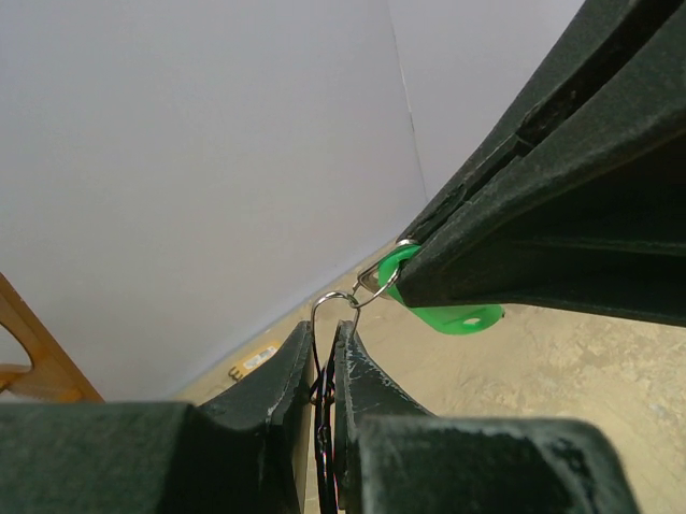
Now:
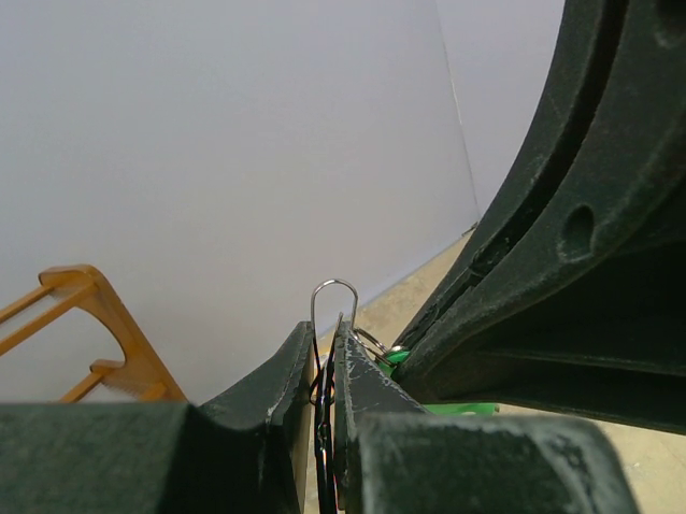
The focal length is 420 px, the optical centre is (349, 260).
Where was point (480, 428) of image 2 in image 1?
on the gripper
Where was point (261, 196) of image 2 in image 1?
[196, 181]
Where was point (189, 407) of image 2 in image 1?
on the gripper
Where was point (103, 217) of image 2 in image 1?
[7, 202]
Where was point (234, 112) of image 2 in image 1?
[163, 88]
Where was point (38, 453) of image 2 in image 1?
on the gripper
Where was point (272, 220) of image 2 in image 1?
[209, 208]
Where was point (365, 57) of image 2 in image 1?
[308, 35]
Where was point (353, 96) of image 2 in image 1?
[296, 76]
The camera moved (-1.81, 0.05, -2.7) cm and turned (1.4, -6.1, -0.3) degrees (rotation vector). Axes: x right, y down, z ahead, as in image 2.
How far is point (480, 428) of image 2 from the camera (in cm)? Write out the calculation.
Match in image 1: it moves with the camera, so can't triangulate
Depth by eye ≈ 3.3 cm
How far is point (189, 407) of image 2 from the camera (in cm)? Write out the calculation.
Match in image 1: it moves with the camera, so can't triangulate
Depth by eye ≈ 3.4 cm
